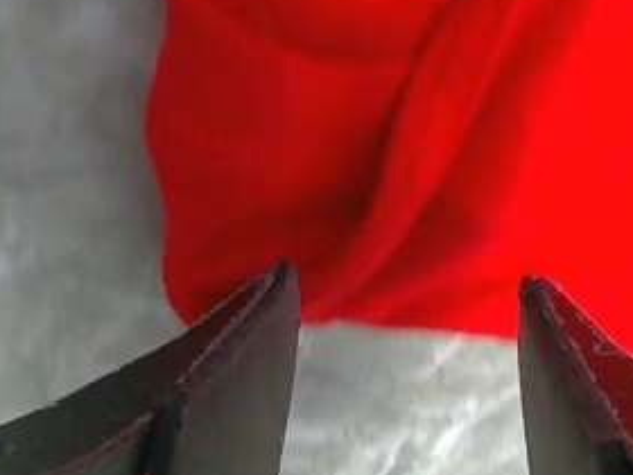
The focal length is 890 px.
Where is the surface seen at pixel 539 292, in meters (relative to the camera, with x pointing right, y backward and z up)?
(0.034, -0.132, -0.008)

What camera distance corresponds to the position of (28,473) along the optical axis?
7.1cm

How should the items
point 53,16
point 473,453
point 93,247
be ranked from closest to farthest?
point 53,16 → point 93,247 → point 473,453

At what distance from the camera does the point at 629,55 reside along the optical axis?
0.15 metres

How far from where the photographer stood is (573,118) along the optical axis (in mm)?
155

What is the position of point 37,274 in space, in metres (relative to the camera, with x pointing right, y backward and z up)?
(-0.048, -0.164, -0.006)

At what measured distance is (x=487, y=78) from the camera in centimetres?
14.9

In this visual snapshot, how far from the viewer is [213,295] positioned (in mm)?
162

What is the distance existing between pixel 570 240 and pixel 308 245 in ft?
0.18

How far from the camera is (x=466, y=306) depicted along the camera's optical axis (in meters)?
0.18

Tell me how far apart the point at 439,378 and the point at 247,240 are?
73 millimetres

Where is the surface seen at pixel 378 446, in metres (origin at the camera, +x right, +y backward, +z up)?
(0.015, -0.211, -0.049)

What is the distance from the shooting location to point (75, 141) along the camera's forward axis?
0.15 metres

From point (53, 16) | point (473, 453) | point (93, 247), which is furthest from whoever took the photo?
point (473, 453)

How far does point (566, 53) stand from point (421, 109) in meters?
0.03

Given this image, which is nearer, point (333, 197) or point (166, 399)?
point (166, 399)

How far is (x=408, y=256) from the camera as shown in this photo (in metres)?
0.16

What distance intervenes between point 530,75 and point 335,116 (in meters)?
0.04

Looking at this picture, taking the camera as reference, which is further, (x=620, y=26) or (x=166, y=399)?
(x=620, y=26)

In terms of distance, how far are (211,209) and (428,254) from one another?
4.0 cm

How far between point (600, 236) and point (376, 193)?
55mm

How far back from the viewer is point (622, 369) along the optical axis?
0.323ft
